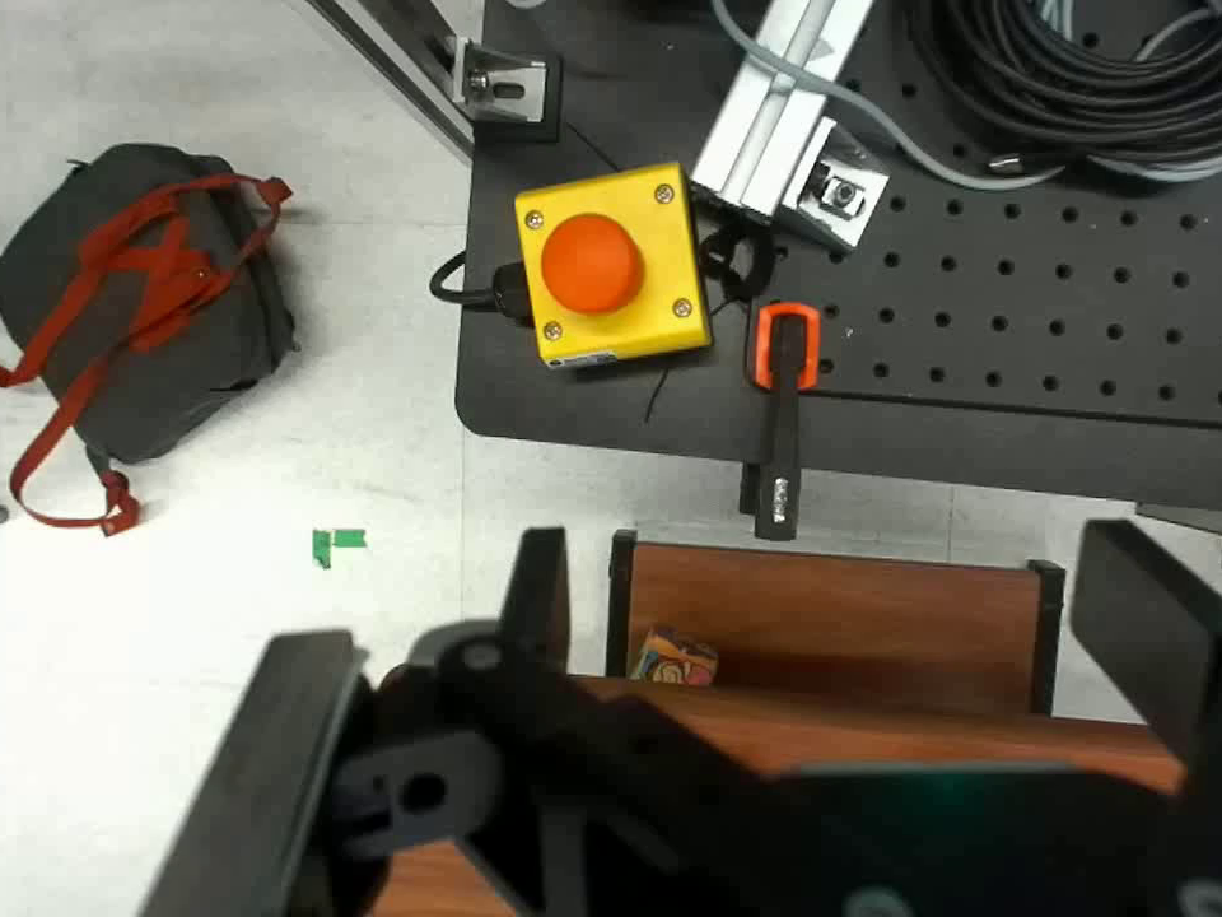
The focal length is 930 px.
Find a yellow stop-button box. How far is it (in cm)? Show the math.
Pixel: (614, 266)
Edges: (597, 177), (627, 358)
Apparent size = sqrt((627 - 597)**2 + (358 - 177)**2) = 183 px
Real size ~ 8.1 cm
Distance from the camera = focal length * real size / apparent size = 930 * 8.1 / 183 = 41.2 cm
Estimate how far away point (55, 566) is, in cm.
133.1
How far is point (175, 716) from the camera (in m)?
1.327
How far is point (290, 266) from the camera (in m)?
1.258
